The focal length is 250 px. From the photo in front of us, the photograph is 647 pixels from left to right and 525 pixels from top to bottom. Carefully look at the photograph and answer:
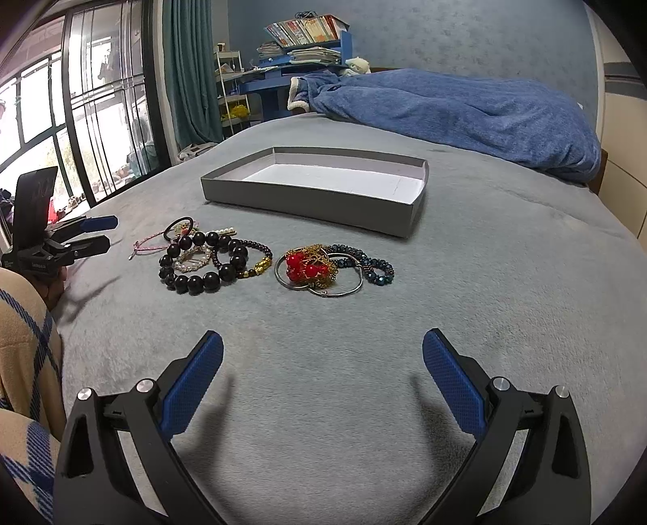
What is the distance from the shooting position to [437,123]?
763 mm

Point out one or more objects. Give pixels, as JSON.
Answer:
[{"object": "black bead bracelets", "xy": [202, 263]}, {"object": "dark blue bead strand", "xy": [372, 267]}]

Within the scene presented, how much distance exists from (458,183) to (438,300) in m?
0.312

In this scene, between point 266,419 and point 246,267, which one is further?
point 246,267

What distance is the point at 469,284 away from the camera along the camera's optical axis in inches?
7.19

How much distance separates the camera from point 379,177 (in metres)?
0.369

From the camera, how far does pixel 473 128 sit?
2.274 feet

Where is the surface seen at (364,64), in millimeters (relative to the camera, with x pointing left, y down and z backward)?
(-300, -1375, -1274)

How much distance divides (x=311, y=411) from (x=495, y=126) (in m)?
1.038

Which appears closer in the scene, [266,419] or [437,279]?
[266,419]

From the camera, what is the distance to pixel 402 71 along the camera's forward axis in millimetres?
939

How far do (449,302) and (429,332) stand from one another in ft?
0.263

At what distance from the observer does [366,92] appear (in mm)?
892

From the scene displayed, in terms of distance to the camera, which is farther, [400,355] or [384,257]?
[384,257]

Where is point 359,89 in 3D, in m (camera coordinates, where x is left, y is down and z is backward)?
(-0.175, -0.789, -0.909)

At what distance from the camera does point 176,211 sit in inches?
12.91

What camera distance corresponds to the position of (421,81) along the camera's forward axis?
34.26 inches

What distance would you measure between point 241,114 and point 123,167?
1.307 m
